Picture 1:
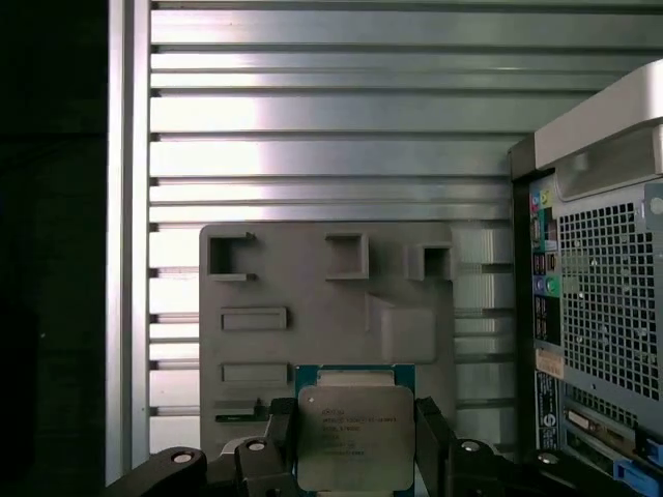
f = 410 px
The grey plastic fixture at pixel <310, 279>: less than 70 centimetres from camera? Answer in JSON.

{"estimate": true}

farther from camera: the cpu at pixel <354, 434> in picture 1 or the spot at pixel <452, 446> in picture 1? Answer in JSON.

{"estimate": "cpu at pixel <354, 434> in picture 1"}

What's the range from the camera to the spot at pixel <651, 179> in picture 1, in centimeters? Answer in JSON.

{"estimate_cm": 22.1}

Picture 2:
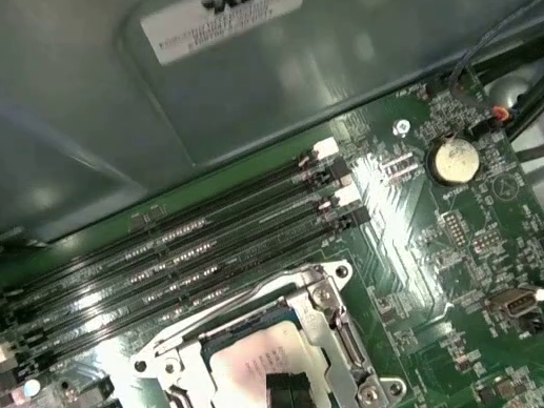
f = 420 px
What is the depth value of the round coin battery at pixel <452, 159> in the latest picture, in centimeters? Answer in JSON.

{"estimate_cm": 18.4}

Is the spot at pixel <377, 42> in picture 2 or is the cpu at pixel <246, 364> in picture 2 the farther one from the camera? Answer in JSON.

{"estimate": "cpu at pixel <246, 364> in picture 2"}

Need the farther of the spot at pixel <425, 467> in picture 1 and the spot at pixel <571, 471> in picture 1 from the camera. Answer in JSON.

{"estimate": "spot at pixel <425, 467> in picture 1"}

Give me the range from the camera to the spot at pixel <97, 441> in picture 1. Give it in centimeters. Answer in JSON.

{"estimate_cm": 116.3}

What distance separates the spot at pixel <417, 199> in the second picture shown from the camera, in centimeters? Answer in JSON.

{"estimate_cm": 18.7}

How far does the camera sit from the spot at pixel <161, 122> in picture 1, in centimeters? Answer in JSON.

{"estimate_cm": 36.1}

